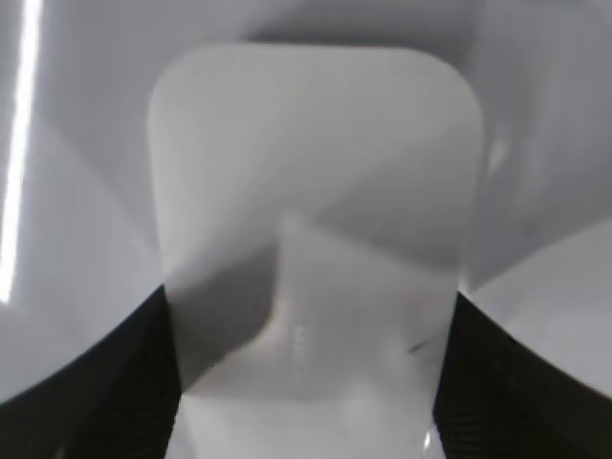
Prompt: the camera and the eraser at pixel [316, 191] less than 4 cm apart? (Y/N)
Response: N.

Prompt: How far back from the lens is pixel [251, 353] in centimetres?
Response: 10.7

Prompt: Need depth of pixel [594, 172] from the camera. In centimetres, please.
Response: 9.9

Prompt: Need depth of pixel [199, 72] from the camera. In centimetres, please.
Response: 8.4

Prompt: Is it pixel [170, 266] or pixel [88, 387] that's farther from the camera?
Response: pixel [170, 266]

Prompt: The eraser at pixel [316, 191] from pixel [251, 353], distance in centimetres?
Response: 4.3

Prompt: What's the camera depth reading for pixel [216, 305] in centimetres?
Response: 10.2

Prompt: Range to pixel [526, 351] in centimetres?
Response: 8.4

